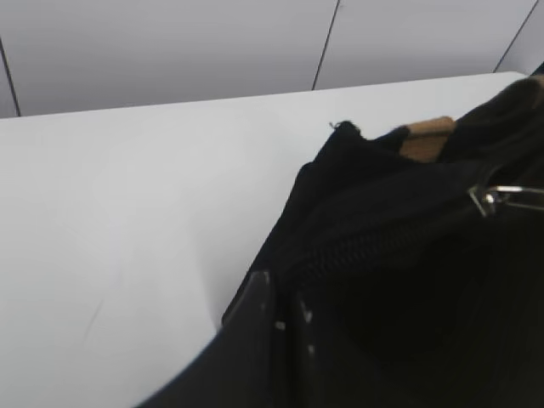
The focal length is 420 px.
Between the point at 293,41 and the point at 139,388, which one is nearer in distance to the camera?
the point at 139,388

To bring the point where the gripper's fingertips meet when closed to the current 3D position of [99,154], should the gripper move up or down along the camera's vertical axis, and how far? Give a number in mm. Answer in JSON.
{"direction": "up", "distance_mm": 67}

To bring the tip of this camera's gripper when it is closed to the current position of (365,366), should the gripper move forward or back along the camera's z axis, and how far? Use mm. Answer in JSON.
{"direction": "back", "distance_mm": 46}

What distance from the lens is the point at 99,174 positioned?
1.223ft

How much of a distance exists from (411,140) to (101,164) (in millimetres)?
294

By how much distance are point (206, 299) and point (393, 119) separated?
35.1cm

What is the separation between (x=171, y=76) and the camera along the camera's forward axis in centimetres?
55.3

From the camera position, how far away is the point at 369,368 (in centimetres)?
7.4

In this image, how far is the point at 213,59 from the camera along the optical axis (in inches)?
22.21

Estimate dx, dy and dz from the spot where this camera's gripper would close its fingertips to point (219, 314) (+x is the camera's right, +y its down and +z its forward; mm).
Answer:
(-42, 57, 185)

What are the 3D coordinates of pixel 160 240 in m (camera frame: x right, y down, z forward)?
(-0.092, 0.040, 0.337)

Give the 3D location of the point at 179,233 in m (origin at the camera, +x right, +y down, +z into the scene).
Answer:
(-0.079, 0.034, 0.346)

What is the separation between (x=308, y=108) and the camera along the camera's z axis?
52.0 centimetres

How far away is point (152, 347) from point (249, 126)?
269mm

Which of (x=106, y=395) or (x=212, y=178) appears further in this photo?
(x=212, y=178)

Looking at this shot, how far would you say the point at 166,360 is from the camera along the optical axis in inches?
10.66

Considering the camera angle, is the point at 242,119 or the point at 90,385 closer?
the point at 90,385

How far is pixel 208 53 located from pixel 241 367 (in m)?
0.534

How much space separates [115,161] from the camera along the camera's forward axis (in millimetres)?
389

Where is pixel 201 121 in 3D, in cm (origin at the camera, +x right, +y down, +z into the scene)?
(-8.2, -7.7, 46.1)

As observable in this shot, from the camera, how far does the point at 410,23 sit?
0.677 metres

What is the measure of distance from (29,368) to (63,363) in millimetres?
19

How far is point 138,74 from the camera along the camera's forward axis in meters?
0.531

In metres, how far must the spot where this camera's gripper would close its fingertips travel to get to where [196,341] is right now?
0.188

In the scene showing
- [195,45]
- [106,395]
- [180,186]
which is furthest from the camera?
[195,45]

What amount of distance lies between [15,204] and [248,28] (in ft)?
1.174

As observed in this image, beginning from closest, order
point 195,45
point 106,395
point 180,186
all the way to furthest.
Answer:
point 106,395 → point 180,186 → point 195,45
